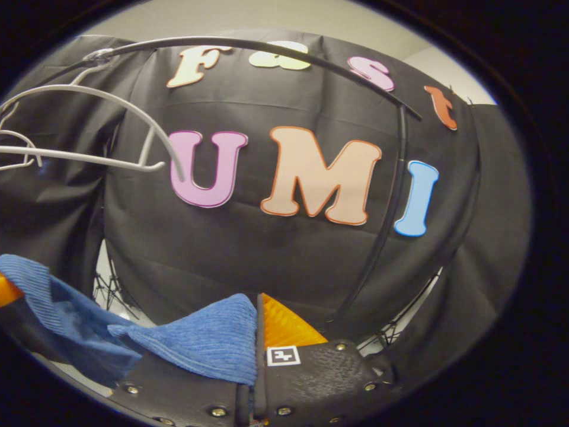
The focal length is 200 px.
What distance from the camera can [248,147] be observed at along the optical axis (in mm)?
518

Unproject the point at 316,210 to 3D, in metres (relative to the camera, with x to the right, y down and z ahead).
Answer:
(0.100, -0.008, 0.563)

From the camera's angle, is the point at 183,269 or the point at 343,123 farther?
the point at 183,269

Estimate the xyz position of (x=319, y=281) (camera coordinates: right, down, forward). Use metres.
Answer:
(0.129, 0.265, 0.606)

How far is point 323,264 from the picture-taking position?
59.8 cm

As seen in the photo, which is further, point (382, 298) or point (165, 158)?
point (382, 298)

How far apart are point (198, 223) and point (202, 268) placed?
19.0cm

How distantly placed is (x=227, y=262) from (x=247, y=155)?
403 millimetres

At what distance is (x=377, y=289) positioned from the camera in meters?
0.615

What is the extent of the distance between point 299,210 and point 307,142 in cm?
22.7

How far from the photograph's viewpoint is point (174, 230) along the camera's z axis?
1.869 ft

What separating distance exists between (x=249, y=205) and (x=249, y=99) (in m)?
0.399

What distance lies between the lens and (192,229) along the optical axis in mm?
571

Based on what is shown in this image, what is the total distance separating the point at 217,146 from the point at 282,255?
447mm

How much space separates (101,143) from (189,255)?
673 mm

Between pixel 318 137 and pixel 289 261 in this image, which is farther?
pixel 289 261

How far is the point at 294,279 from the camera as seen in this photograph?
0.602 metres

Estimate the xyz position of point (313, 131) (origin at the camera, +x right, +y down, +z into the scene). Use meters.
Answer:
(0.099, -0.278, 0.512)

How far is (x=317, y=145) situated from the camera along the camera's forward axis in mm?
501

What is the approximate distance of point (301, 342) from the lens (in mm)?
82

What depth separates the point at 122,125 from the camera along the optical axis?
488mm
